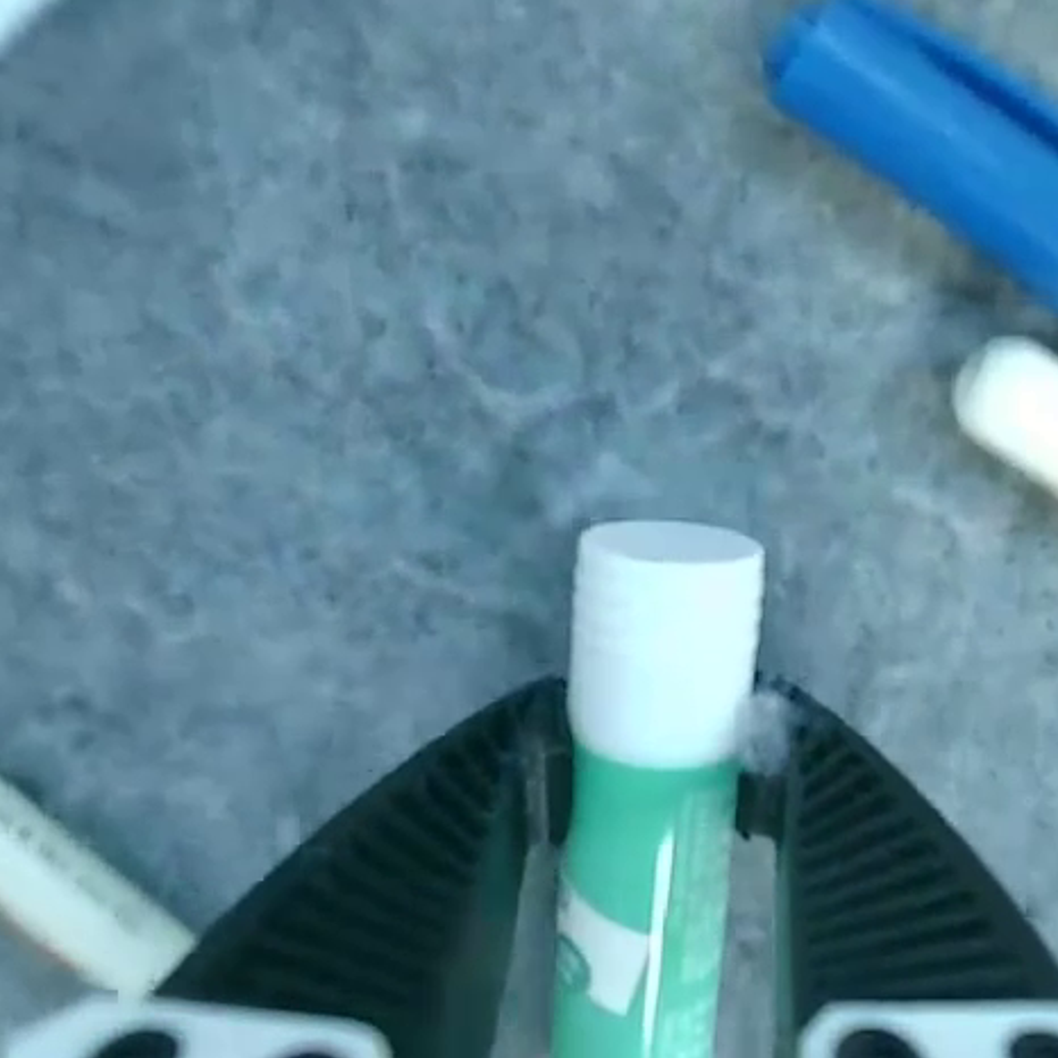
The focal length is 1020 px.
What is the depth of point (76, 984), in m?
0.136
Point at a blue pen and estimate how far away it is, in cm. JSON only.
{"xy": [907, 98], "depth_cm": 9.7}
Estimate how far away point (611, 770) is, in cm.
10.5
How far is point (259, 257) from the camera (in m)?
0.112
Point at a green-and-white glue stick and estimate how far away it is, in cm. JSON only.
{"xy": [668, 591], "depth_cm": 9.8}
